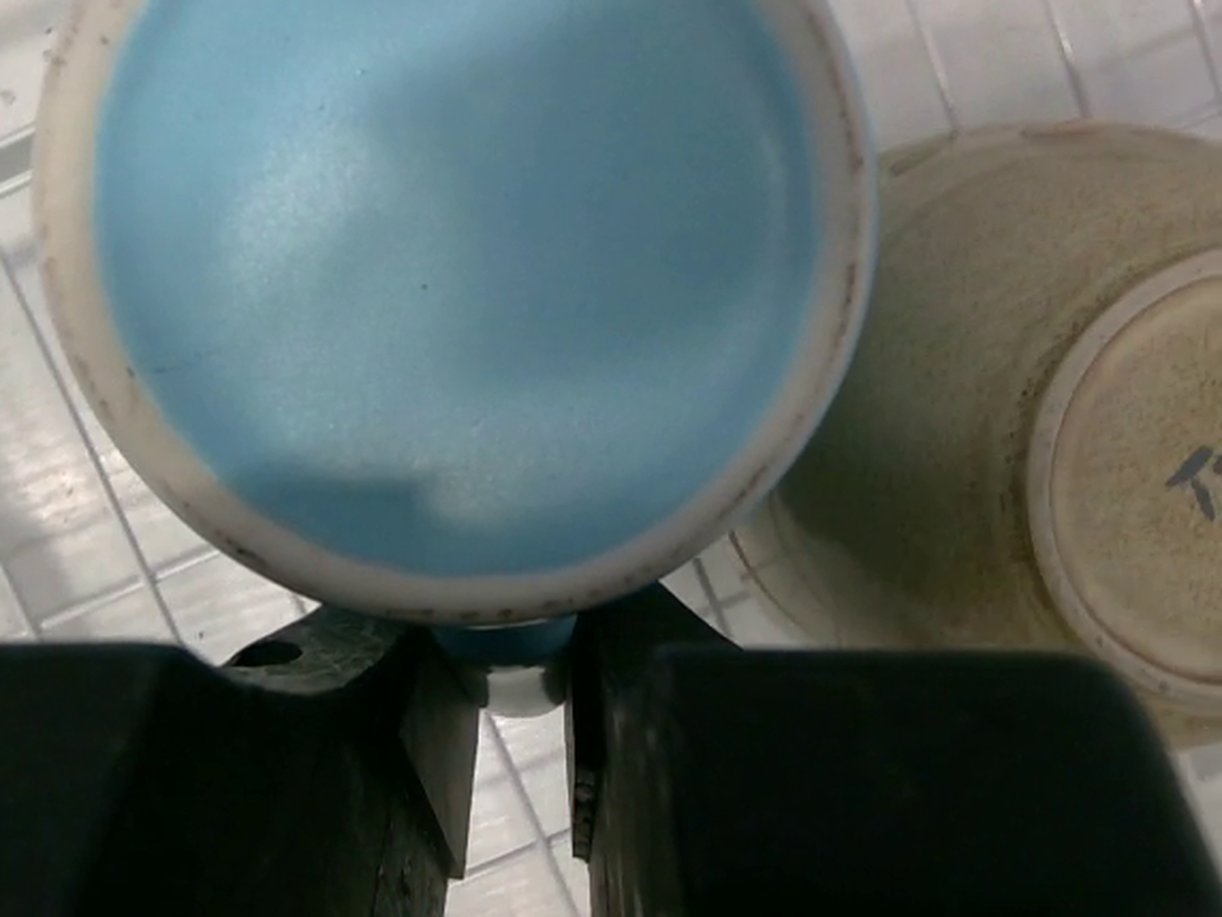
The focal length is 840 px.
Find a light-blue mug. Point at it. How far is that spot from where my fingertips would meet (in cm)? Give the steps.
Where the fingertips would meet: at (525, 503), depth ≈ 14.9 cm
Light-blue mug: at (456, 201), depth ≈ 7.4 cm
Ahead = object depth - fingertip depth = 7.4 - 14.9 = -7.5 cm
Right of the fingertips ≈ -0.3 cm
Down from the fingertips ≈ -3.6 cm
Straight-line distance = √(ahead² + right² + down²) = √((-7.5)² + (-0.3)² + (-3.6)²) = 8.3 cm
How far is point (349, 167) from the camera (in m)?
0.07
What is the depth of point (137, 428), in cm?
7.5
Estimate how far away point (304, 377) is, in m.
0.07
